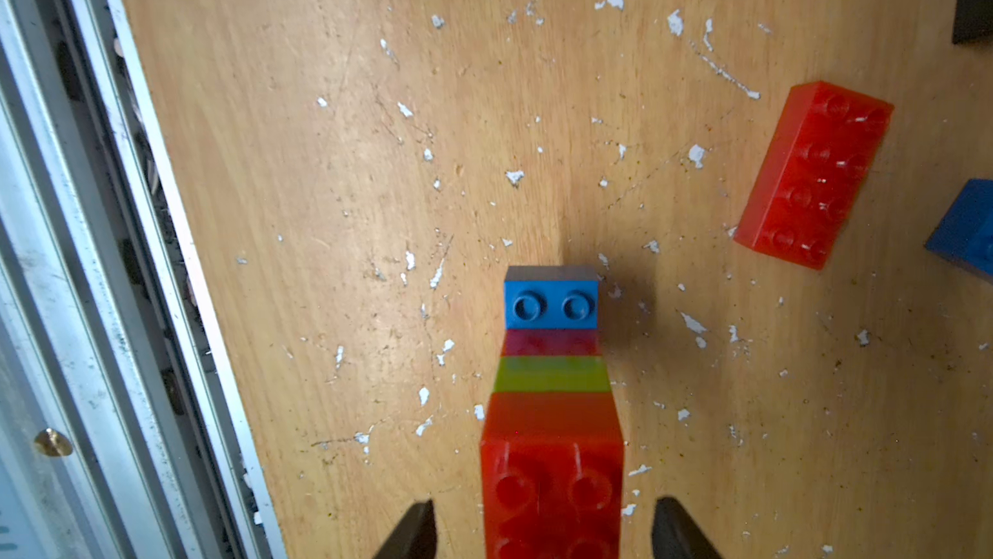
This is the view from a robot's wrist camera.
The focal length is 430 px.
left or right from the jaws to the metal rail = left
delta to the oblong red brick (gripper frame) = right by 0.4 cm; up by 0.8 cm; forward by 0.0 cm
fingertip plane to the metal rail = 13.2 cm
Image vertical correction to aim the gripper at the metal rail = up
